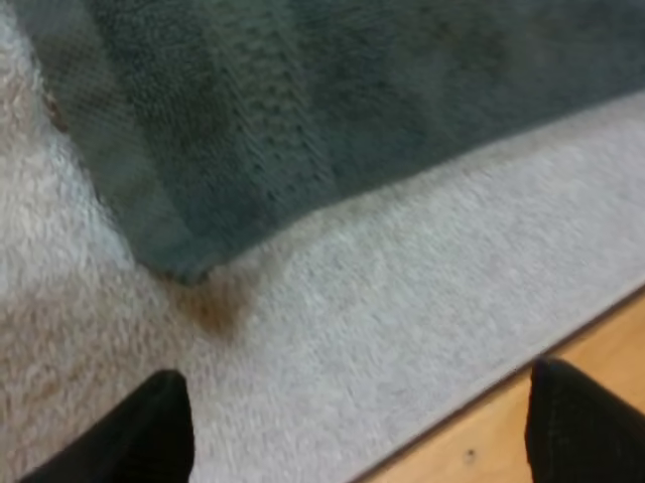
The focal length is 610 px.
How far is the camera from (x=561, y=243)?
0.280m

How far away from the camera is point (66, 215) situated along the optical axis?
16.9cm

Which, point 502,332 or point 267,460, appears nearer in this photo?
point 267,460

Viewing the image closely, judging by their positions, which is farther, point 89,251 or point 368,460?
point 368,460

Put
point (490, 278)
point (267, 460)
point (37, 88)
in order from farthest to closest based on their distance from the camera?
point (490, 278) > point (267, 460) > point (37, 88)

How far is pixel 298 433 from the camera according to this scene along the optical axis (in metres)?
0.213

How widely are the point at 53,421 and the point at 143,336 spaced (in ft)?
0.106

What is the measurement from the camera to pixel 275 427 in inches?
8.19

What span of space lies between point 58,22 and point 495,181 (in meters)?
0.170

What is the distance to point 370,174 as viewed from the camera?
0.729 feet

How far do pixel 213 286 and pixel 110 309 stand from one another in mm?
31

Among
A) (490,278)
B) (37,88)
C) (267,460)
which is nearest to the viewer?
(37,88)

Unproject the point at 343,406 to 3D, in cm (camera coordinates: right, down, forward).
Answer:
(0.3, 5.6, 22.3)

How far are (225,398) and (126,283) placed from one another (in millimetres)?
49

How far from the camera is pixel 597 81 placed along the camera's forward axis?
0.944ft

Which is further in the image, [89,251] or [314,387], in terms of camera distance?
[314,387]

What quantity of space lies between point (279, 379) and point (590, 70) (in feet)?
0.659

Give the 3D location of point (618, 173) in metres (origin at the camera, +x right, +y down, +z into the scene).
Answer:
(0.136, -0.038, 0.298)

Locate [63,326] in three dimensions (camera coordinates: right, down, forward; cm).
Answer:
(-7.5, 2.1, 17.1)

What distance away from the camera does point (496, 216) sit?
25.6 cm

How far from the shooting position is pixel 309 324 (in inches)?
8.37

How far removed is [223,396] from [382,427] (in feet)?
0.222

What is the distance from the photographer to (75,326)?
6.78 inches
